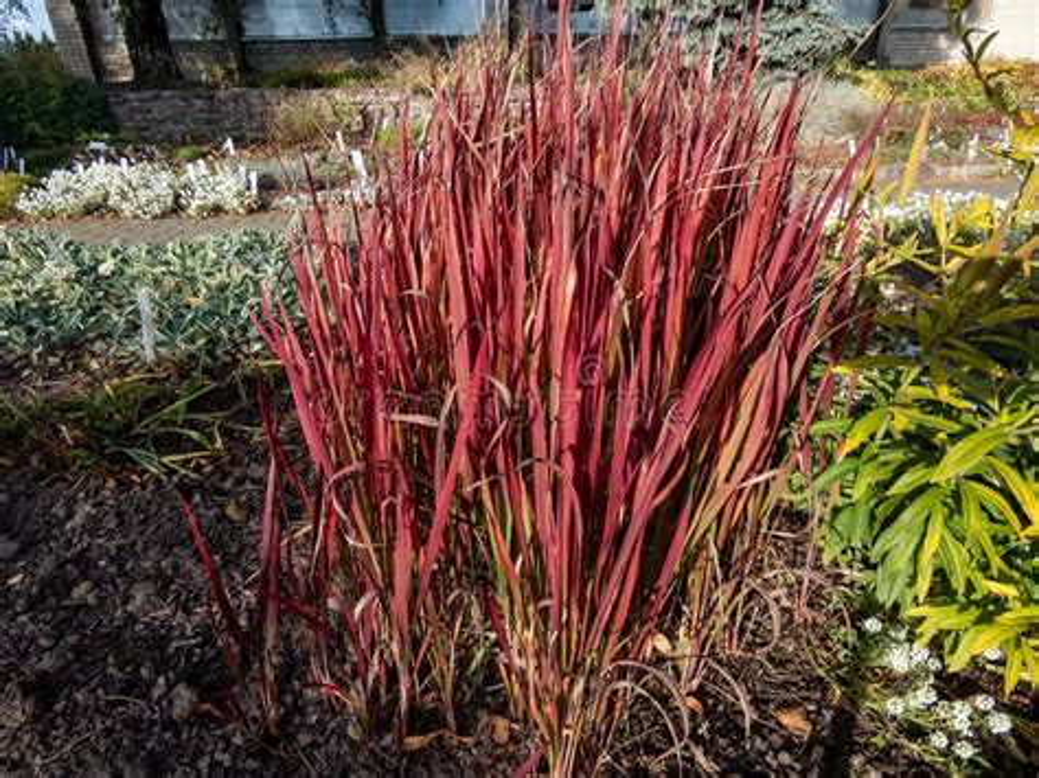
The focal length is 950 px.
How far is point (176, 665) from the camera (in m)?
1.924
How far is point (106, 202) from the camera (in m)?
4.770
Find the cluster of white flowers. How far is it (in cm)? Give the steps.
Position in the image: (136, 191)
Endpoints: (18, 200), (248, 189)
Size in the image = sqrt((248 - 18)^2 + (200 - 189)^2) = 230 px
True size: about 112.8 cm
Distance from the camera = focal length * true size / size in the image = 950 * 112.8 / 230 = 465.9 cm
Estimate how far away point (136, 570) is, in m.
2.054
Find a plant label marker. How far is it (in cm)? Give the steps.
Position in the image: (147, 325)
Endpoints: (145, 288), (150, 362)
Size in the image = sqrt((150 - 145)^2 + (362 - 288)^2) = 74 px
True size: about 19.1 cm
Distance from the camera = focal length * true size / size in the image = 950 * 19.1 / 74 = 245.2 cm
